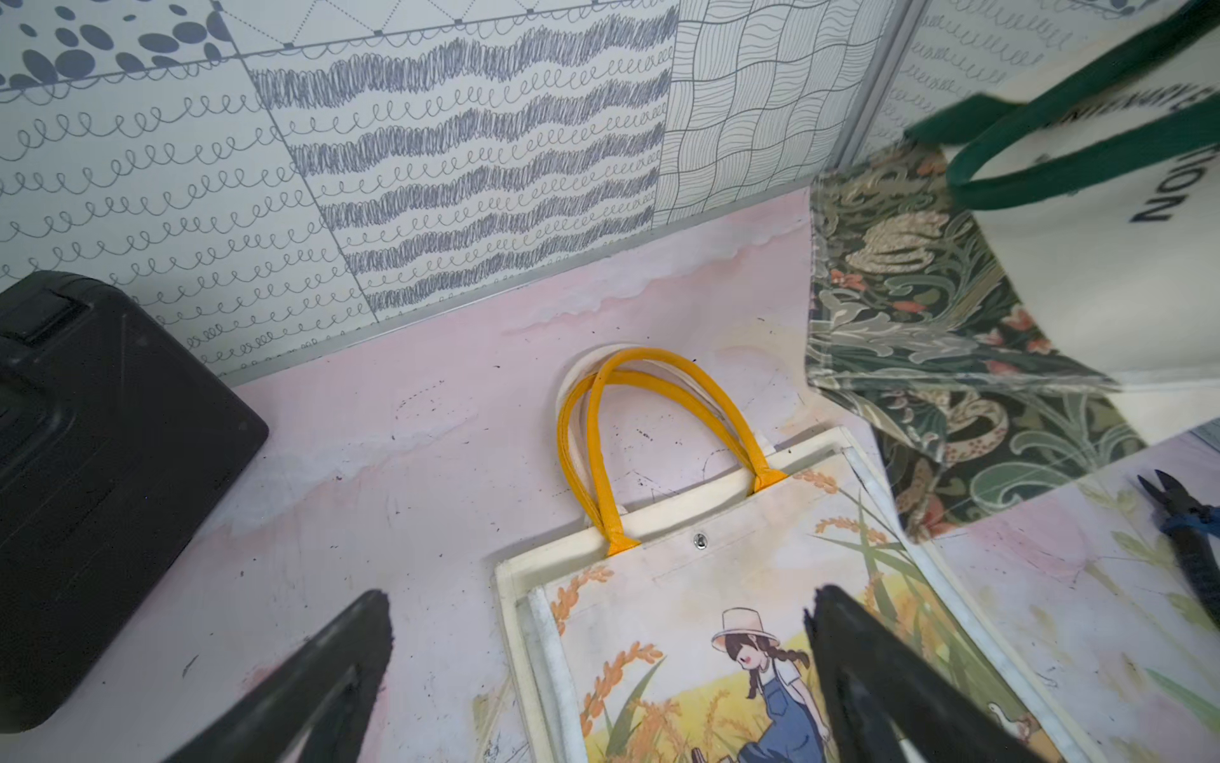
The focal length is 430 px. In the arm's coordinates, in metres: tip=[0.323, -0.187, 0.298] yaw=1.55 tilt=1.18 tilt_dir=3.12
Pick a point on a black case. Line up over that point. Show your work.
Black case: at (98, 462)
Where the gripper would land: (599, 713)
Offset right in the image ≈ -0.341 m
Offset up in the image ≈ 0.120 m
Image right, in the arm's axes = (cos(yaw), sin(yaw)) = (cos(1.55), sin(1.55)) = (0.021, 1.000)
Image up, in the arm's axes = (-sin(yaw), cos(yaw)) = (-1.000, 0.021)
Move = offset right * image right + offset up * image up = -0.341 * (0.021, 1.000) + 0.120 * (-1.000, 0.021) = (-0.127, -0.338) m
Goal = tip + move = (0.323, -0.187) + (-0.127, -0.338) = (0.196, -0.525) m
Distance to move = sqrt((-0.127)^2 + (-0.338)^2) = 0.361 m
Lined up before moving (within 0.02 m)? 0.361 >= 0.02, so no
